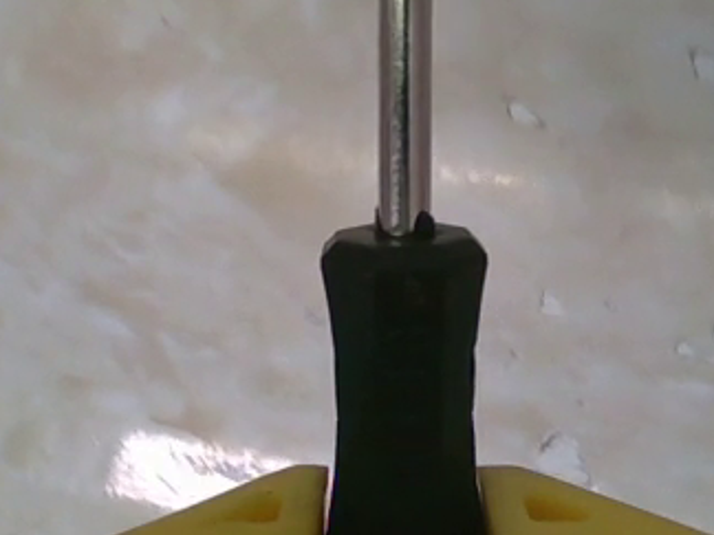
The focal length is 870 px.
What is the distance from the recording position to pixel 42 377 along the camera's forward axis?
0.288m

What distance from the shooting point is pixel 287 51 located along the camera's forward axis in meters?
0.258

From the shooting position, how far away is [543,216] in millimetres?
242

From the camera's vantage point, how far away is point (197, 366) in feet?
0.897

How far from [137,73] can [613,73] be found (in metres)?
0.145

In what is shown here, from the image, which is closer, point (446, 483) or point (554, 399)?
point (446, 483)

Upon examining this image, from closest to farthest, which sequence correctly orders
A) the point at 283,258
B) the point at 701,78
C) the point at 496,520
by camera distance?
1. the point at 496,520
2. the point at 701,78
3. the point at 283,258

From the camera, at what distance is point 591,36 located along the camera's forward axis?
23.5 centimetres

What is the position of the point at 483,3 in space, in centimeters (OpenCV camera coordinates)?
(3.6, -7.6, 24.2)

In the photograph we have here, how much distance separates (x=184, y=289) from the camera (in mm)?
273

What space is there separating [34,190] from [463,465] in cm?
23.5

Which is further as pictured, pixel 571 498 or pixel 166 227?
pixel 166 227

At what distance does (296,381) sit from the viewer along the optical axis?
0.265m

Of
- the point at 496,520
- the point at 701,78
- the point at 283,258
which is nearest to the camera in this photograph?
the point at 496,520

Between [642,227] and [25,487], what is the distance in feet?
0.692

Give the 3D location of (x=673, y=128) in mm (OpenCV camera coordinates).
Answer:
(87, -38, 231)

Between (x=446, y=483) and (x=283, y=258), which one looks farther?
(x=283, y=258)

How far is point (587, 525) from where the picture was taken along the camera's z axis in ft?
0.255

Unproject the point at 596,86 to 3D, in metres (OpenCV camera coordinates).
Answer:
(0.067, -0.050, 0.236)

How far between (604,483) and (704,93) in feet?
0.364

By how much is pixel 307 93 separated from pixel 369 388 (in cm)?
18.7

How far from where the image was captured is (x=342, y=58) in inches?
9.98
